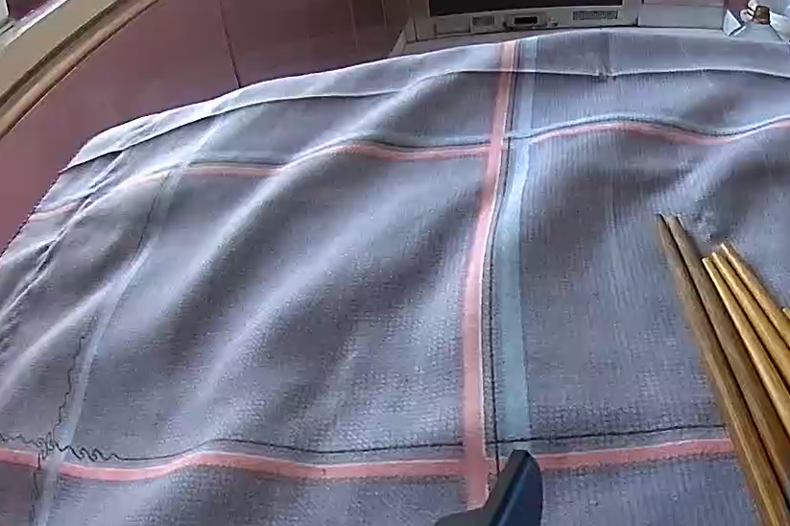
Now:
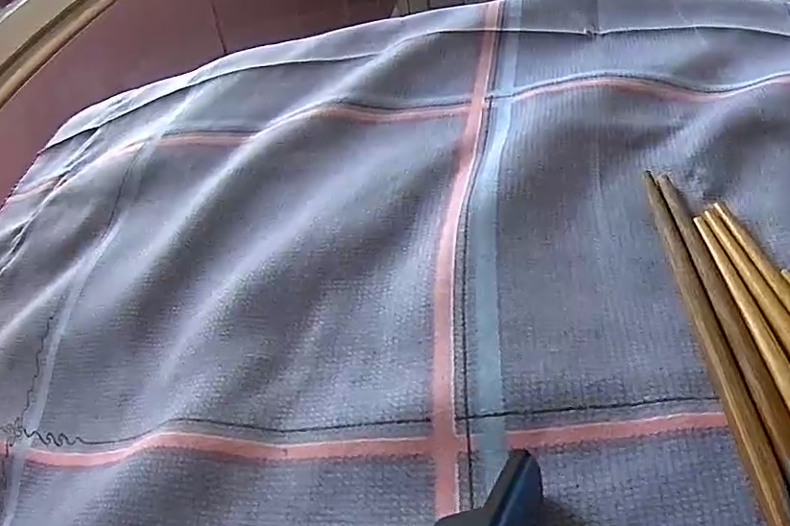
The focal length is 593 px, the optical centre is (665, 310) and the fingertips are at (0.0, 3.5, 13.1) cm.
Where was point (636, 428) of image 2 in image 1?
[651, 453]
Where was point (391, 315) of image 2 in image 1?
[421, 346]
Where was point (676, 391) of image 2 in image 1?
[687, 420]
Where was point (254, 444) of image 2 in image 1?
[295, 464]
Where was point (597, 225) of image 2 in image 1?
[612, 265]
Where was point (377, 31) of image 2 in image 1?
[396, 68]
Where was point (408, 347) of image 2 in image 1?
[439, 377]
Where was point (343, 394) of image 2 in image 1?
[378, 419]
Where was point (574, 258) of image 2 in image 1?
[591, 296]
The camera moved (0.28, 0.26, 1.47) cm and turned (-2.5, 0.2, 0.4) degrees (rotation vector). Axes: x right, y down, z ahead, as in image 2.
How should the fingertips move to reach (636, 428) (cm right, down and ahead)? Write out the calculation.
Match in image 1: (651, 453)
Lens distortion: small
With the camera's turn undone = (651, 453) rotated by (2.5, -0.2, -0.4) degrees = (650, 426)
Shift in x = 650 - 636 = 14 px
Pixels from centre = 650 - 665 = -15 px
Depth = (focal length × move right - pixels from centre × move ahead) / shift = (593 × 0.28 - (-15) × 1.47) / 14 = (166.04 - (-22.05)) / 14 = 188.09 / 14 = 13.4 cm
Right of the camera = (x - centre x) × depth / focal length = (636 - 665) × 13.4 / 593 = -0.7 cm
Down from the camera = (y - centre y) × depth / focal length = (428 - 310) × 13.4 / 593 = 2.7 cm
From the fingertips = (right, down, depth) - fingertips = (-0.7, 2.7, 13.4) - (0.0, 3.5, 13.1) = (-0.7, -0.8, 0.3) cm
Between the fingers? maybe
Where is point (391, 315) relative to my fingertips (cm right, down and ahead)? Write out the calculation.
Match in image 1: (421, 346)
Lens distortion: too large to triangulate
Estimated depth ≈ 14.7 cm
Right of the camera ≈ -7.4 cm
Down from the camera ≈ 0.1 cm
From the fingertips = (right, down, depth) - fingertips = (-7.4, 0.1, 14.7) - (0.0, 3.5, 13.1) = (-7.4, -3.4, 1.6) cm
Between the fingers? no
